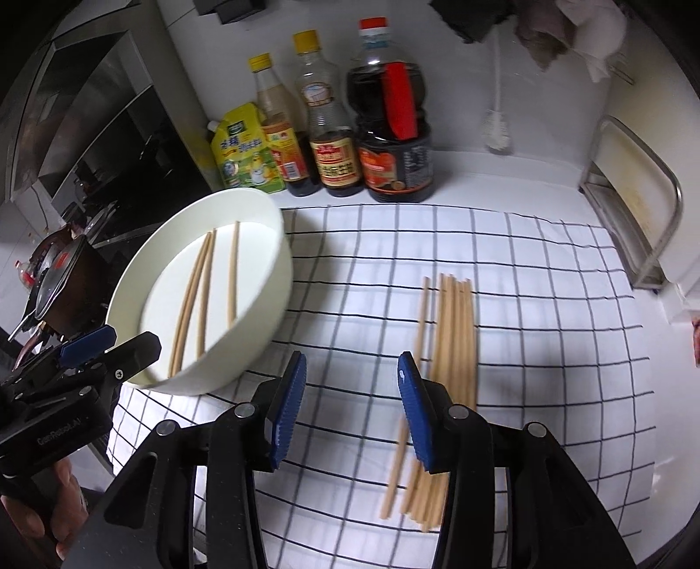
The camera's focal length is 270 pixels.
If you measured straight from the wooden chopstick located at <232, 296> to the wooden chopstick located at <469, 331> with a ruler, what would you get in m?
0.26 meters
